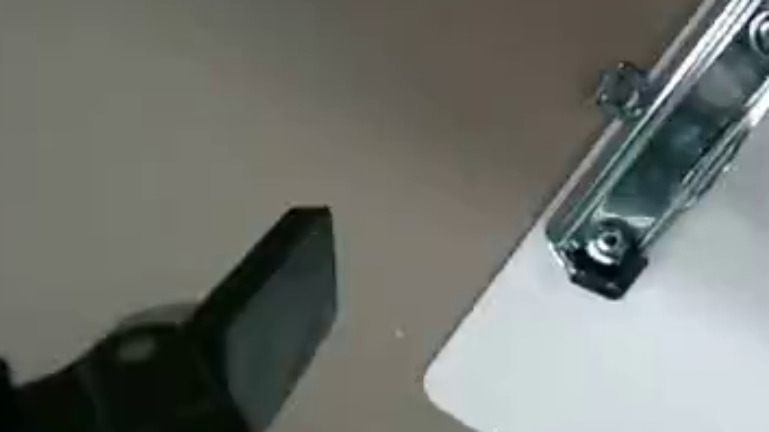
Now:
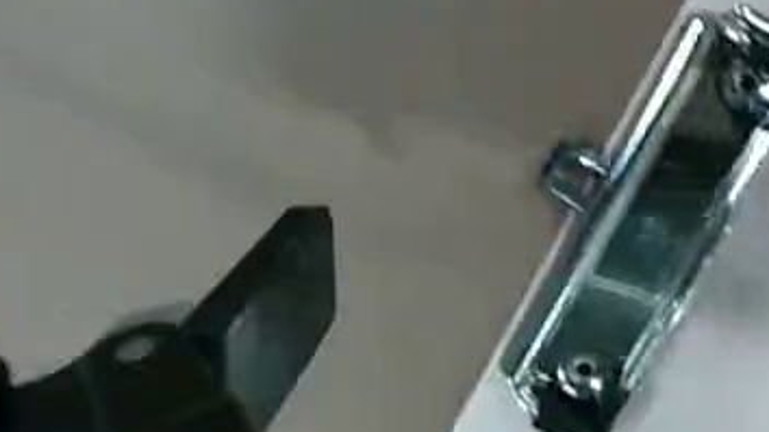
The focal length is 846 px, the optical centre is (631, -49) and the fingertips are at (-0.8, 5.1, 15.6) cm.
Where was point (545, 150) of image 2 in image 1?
[596, 71]
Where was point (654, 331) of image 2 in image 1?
[675, 213]
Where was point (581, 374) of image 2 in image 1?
[608, 244]
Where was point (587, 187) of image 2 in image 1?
[632, 101]
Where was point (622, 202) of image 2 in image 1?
[661, 114]
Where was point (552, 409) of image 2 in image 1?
[583, 268]
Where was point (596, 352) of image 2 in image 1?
[622, 228]
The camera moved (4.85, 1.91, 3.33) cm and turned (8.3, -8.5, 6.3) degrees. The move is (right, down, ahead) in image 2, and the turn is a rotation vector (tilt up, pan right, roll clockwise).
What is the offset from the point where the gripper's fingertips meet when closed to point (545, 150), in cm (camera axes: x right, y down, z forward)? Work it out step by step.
Match in image 1: (596, 71)
Lens distortion: small
Without the rotation = (596, 71) rotated by (-8.3, 8.5, -6.3) degrees = (744, 197)
Shift in x = 744 − 545 = 199 px
Pixels from centre = 744 − 631 = 113 px
Depth = (focal length × move right − pixels from centre × move ahead) ÷ shift = (846 × 4.85 − 113 × 3.33) ÷ 199 = (4103.1 − 376.29) ÷ 199 = 3726.81 ÷ 199 = 18.7 cm
Right of the camera = (x − centre x) × depth ÷ focal length = (545 − 631) × 18.7 ÷ 846 = -1.9 cm
Down from the camera = (y − centre y) × depth ÷ focal length = (150 − (-49)) × 18.7 ÷ 846 = 4.4 cm
Offset = (right, down, depth) − fingertips = (-1.9, 4.4, 18.7) − (-0.8, 5.1, 15.6) = (-1.1, -0.7, 3.1) cm
Between the fingers? no
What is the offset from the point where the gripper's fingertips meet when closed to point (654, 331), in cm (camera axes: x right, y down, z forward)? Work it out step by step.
Match in image 1: (675, 213)
Lens distortion: small
Without the rotation = (675, 213) rotated by (-8.3, 8.5, -6.3) degrees = (847, 348)
Shift in x = 847 − 654 = 193 px
Pixels from centre = 847 − 631 = 216 px
Depth = (focal length × move right − pixels from centre × move ahead) ÷ shift = (846 × 4.85 − 216 × 3.33) ÷ 193 = (4103.1 − 719.28) ÷ 193 = 3383.82 ÷ 193 = 17.5 cm
Right of the camera = (x − centre x) × depth ÷ focal length = (654 − 631) × 17.5 ÷ 846 = 0.5 cm
Down from the camera = (y − centre y) × depth ÷ focal length = (331 − (-49)) × 17.5 ÷ 846 = 7.9 cm
Offset = (right, down, depth) − fingertips = (0.5, 7.9, 17.5) − (-0.8, 5.1, 15.6) = (1.3, 2.8, 1.9) cm
Between the fingers? no
